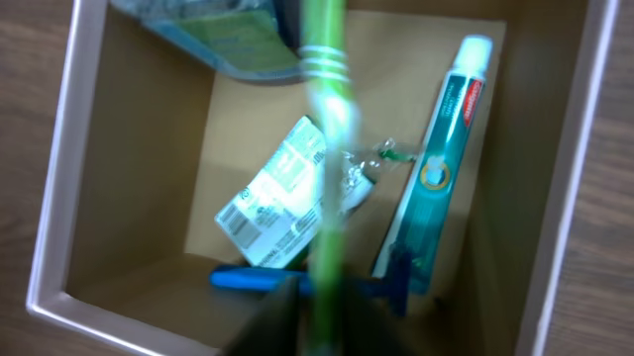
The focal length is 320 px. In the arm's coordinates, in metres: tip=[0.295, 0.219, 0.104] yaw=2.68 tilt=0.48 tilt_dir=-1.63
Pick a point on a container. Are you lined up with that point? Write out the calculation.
Container: at (170, 132)
Spot straight below the gripper: (350, 233)
Gap right in the picture ≈ -0.105 m
Gap up in the picture ≈ 0.063 m
Picture right, in the arm's axes = (cos(yaw), sin(yaw)) = (cos(2.68), sin(2.68)) = (-0.895, 0.445)
Picture up, in the arm's axes = (-sin(yaw), cos(yaw)) = (-0.445, -0.895)
Move = gap right × picture right + gap up × picture up = -0.105 × (-0.895, 0.445) + 0.063 × (-0.445, -0.895) = (0.066, -0.103) m
Target = tip + move = (0.295, 0.219) + (0.066, -0.103) = (0.361, 0.116) m
Distance to move = √(0.066² + (-0.103)²) = 0.122 m
Lined up (within 0.02 m)? 0.122 ≥ 0.02, so no
